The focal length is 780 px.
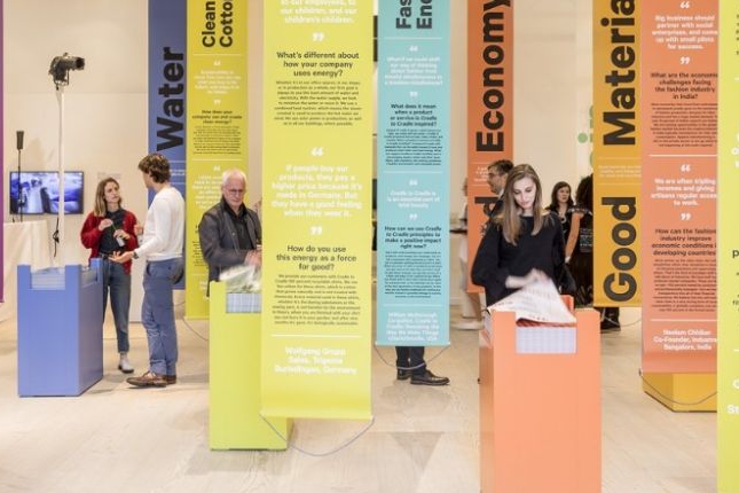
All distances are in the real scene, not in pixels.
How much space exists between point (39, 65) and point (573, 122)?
7.21m

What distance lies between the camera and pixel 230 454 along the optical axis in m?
4.20

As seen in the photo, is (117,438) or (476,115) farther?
(476,115)

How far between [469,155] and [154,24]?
11.6 ft

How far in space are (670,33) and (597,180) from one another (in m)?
2.03

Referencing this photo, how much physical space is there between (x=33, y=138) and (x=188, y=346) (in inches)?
186

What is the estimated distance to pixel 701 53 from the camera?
4.35 meters

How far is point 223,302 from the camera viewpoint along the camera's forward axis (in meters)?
4.12

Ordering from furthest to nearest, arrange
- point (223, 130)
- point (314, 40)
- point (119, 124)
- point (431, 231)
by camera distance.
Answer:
point (119, 124)
point (223, 130)
point (431, 231)
point (314, 40)

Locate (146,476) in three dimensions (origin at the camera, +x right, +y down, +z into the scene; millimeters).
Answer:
(-1107, 1133, 3889)

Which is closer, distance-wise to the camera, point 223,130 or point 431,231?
point 431,231

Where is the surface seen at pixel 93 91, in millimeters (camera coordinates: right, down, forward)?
(-3723, -2092, 10253)

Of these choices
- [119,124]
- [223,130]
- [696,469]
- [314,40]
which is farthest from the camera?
[119,124]

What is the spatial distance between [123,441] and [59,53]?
739 cm

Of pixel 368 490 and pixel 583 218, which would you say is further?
pixel 583 218

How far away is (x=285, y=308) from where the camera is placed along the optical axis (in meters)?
3.55

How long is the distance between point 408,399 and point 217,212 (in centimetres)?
185

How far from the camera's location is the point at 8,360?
658cm

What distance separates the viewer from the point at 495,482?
3164mm

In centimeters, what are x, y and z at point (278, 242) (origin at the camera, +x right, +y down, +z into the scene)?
(-41, -2, 352)

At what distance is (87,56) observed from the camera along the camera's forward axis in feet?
33.6

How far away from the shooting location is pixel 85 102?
33.6 ft

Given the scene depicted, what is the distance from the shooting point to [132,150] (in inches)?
406
